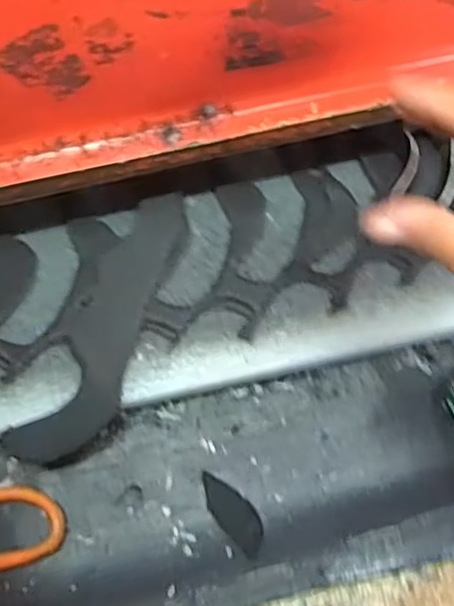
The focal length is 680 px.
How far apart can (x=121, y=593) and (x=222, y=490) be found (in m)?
0.091

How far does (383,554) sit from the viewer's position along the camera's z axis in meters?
0.455

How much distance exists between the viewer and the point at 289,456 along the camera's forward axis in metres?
0.492

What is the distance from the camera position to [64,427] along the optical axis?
46.7cm

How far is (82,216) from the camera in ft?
1.650

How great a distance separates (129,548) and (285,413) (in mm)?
141

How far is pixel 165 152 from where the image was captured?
0.425 m

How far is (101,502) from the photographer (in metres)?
0.485

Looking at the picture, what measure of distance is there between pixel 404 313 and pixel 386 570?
17.2 centimetres

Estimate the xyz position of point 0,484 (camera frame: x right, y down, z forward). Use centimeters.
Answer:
(-15.8, 12.6, 48.9)

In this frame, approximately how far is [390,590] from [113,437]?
0.704 feet

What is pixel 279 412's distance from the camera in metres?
0.500

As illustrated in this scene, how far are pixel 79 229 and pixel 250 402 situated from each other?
17.7 cm

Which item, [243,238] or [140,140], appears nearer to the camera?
[140,140]

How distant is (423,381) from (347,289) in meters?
0.091

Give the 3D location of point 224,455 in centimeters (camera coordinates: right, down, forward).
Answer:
(-0.1, 10.8, 49.2)

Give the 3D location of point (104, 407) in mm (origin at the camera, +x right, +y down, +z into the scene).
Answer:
(-83, 70, 468)

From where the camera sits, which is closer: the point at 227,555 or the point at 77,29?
the point at 77,29

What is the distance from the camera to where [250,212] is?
50.3 cm

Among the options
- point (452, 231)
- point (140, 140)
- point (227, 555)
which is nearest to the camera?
point (452, 231)

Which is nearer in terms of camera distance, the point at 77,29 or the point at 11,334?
the point at 77,29

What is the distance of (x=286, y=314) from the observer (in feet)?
1.582

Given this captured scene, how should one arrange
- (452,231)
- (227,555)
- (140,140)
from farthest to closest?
(227,555), (140,140), (452,231)
